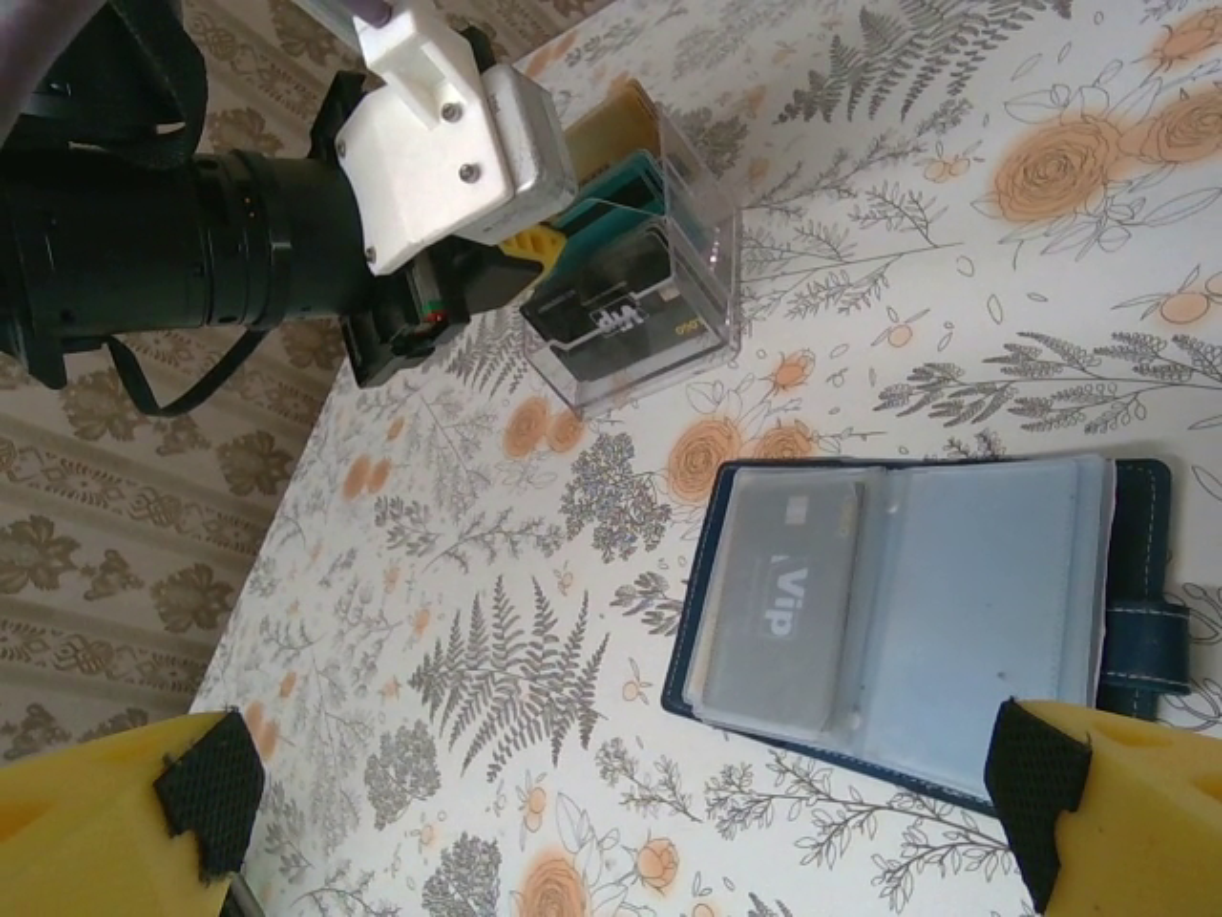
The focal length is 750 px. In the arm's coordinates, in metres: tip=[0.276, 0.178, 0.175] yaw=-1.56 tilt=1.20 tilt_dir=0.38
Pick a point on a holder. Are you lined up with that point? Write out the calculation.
Holder: at (1146, 575)
Going straight down, the gripper lands at: (1051, 854)
Gap right in the image ≈ 0.047 m
Gap up in the image ≈ 0.058 m
Image right, in the arm's axes = (cos(yaw), sin(yaw)) = (cos(-1.56), sin(-1.56)) = (0.011, -1.000)
Image up, in the arm's axes = (-sin(yaw), cos(yaw)) = (1.000, 0.011)
Move = gap right × image right + gap up × image up = 0.047 × (0.011, -1.000) + 0.058 × (1.000, 0.011) = (0.059, -0.046) m
New position = tip + move = (0.276, 0.178) + (0.059, -0.046) = (0.335, 0.132) m
Distance to move = √(0.059² + (-0.046)²) = 0.075 m
Lined up (within 0.02 m)? 0.075 ≥ 0.02, so no
